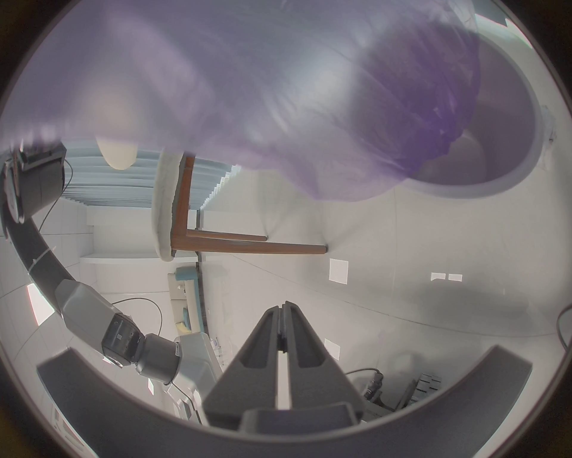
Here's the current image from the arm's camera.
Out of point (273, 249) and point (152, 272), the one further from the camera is point (152, 272).
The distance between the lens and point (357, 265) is 39 cm.
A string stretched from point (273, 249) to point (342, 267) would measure 22 cm.
